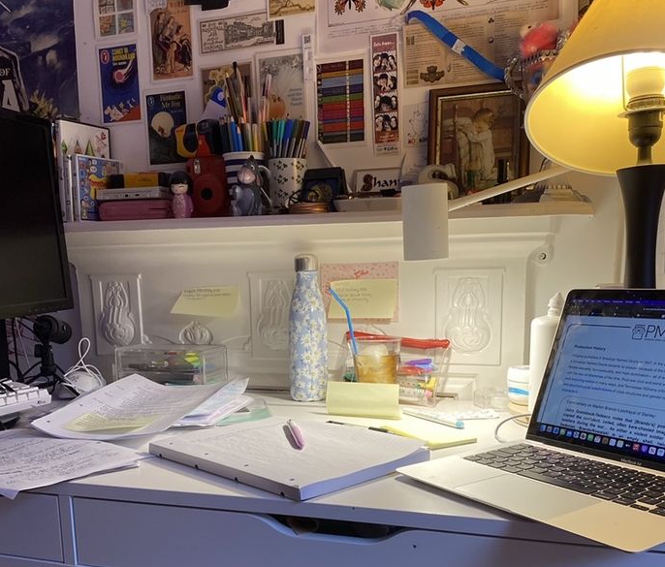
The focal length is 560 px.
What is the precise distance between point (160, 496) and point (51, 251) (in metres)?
0.65

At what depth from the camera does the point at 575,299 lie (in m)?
0.83

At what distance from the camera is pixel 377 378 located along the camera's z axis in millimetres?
1056

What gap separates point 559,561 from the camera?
578mm

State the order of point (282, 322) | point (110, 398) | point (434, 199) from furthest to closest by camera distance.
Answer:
point (282, 322) > point (110, 398) > point (434, 199)

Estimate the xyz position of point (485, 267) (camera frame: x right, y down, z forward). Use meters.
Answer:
(0.30, -0.03, 1.10)

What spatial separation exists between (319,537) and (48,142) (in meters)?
0.93

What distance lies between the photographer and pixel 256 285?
1219mm

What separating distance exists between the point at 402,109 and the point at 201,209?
0.46 m

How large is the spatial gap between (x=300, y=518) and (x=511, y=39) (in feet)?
3.04

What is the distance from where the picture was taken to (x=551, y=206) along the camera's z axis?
943 mm

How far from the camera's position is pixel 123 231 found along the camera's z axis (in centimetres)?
114

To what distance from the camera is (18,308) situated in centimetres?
104

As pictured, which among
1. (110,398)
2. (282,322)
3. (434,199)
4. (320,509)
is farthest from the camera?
(282,322)

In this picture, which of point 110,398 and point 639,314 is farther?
point 110,398

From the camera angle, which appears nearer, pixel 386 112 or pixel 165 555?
pixel 165 555

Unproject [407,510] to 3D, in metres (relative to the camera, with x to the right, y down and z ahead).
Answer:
(0.08, 0.25, 0.62)

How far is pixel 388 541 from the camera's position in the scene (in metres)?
0.63

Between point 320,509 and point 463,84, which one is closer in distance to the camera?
point 320,509

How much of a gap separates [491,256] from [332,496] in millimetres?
612

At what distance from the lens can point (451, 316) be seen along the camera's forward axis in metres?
1.13

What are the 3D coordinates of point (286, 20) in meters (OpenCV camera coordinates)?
(-0.10, -0.56, 1.19)

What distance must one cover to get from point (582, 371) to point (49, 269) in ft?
3.22
